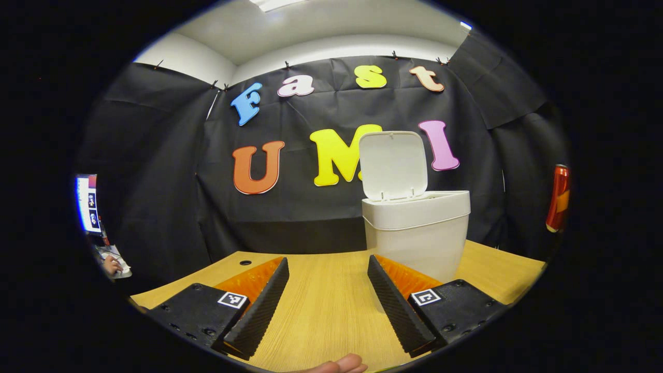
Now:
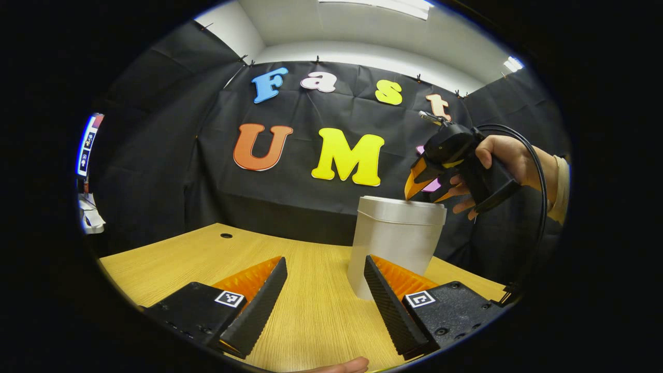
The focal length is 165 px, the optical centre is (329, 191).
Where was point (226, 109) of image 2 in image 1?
[215, 139]
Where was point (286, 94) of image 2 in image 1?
[267, 108]
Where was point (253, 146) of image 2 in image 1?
[250, 169]
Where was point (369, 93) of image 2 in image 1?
[350, 83]
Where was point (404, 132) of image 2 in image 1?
[401, 113]
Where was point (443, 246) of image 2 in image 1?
[477, 225]
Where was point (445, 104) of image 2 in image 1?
[432, 74]
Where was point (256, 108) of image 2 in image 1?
[243, 131]
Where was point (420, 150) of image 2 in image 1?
[424, 126]
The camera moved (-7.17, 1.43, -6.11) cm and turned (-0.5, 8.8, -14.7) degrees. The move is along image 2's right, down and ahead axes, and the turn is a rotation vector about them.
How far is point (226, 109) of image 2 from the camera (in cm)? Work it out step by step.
Match in image 1: (215, 139)
Lens distortion: too large to triangulate
Estimated depth ≈ 72.3 cm
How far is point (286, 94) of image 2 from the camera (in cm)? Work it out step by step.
Match in image 1: (267, 108)
Lens distortion: too large to triangulate
Estimated depth ≈ 78.3 cm
